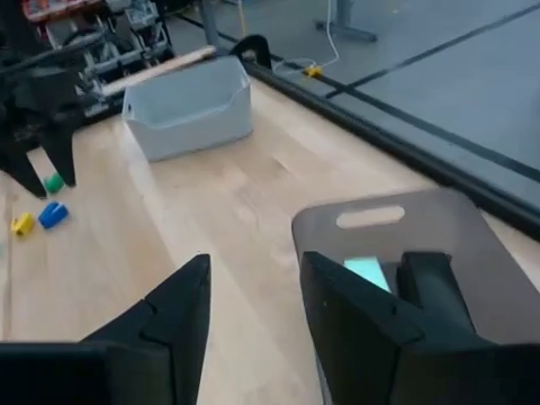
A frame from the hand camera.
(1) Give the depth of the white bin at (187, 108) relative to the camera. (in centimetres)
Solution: 65.4 centimetres
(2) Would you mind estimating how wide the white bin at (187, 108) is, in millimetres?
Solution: 179 millimetres
